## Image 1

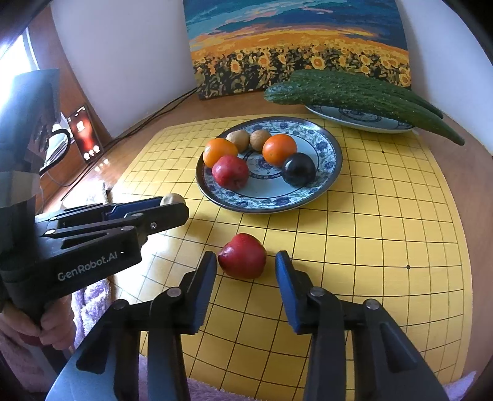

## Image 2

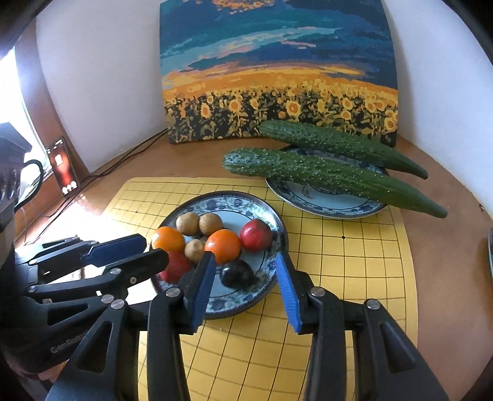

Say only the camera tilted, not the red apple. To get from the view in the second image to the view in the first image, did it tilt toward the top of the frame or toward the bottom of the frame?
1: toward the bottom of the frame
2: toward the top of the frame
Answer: 1: toward the bottom of the frame
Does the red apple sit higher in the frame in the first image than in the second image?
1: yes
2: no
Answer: 1: yes
